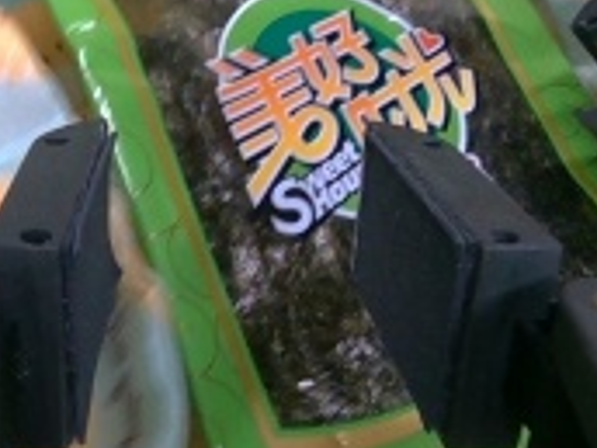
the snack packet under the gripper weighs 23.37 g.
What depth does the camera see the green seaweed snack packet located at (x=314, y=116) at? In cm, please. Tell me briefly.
I'd say 14.3 cm.
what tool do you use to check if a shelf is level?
a spirit level
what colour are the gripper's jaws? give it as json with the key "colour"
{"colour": "black"}
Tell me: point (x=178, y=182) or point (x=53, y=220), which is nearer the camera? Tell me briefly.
Point (x=53, y=220) is nearer the lens.
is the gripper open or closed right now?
it's open
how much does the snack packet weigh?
the snack packet weighs 23.37 g.
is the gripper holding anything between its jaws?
no, there's nothing gripped between the jaws.
